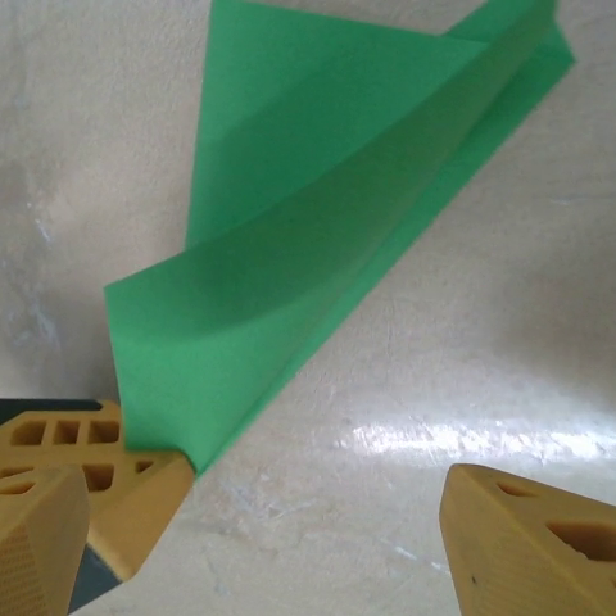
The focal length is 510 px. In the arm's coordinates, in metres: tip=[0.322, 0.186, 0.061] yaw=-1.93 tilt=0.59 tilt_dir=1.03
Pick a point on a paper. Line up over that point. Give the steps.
Paper: pixel (345, 128)
Where the gripper would land: (370, 377)
Error right in the image ≈ -0.009 m
Error up in the image ≈ 0.062 m
Image right, in the arm's axes = (cos(yaw), sin(yaw)) = (cos(-1.93), sin(-1.93)) = (-0.352, -0.936)
Image up, in the arm's axes = (-sin(yaw), cos(yaw)) = (0.936, -0.352)
Move = error right * image right + error up * image up = -0.009 * (-0.352, -0.936) + 0.062 * (0.936, -0.352) = (0.061, -0.013) m
Target = tip + move = (0.322, 0.186) + (0.061, -0.013) = (0.383, 0.173) m
Distance to move = sqrt(0.061^2 + (-0.013)^2) = 0.062 m
Lined up before the move (within 0.02 m)? 0.062 >= 0.02, so no
